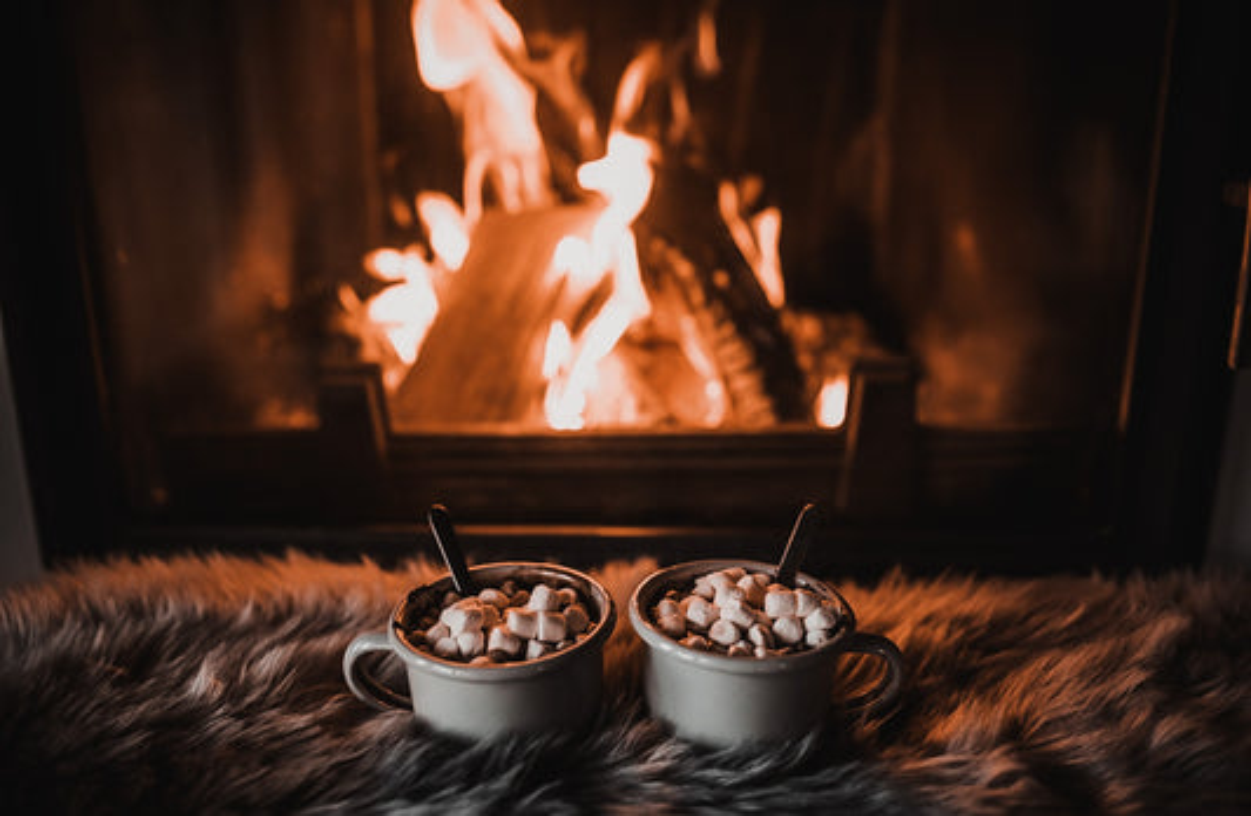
End to end, the mug rim at pixel <510, 667> spans about 4.0 inches.
The real-world distance between the mug rim at pixel <510, 667> and the metal spoon at pixel <449, 547> is approximately 3.1 inches.
The length of the white ceramic mug at pixel <494, 683> is about 4.5 inches.
